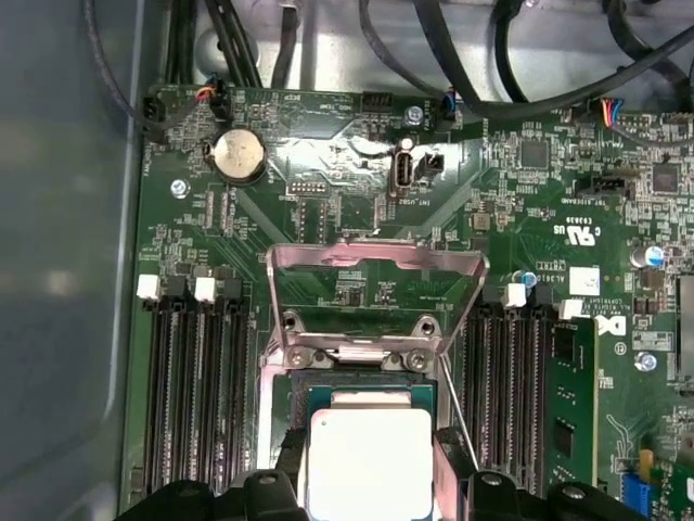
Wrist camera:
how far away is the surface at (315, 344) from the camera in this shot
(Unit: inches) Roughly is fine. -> 7 inches
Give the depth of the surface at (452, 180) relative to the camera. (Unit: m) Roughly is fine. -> 0.18 metres
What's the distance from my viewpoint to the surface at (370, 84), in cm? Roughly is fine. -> 20 centimetres
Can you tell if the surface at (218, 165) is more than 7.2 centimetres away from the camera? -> Yep
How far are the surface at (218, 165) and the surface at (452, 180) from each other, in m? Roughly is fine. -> 0.10 metres
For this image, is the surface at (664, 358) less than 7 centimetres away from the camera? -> Nope
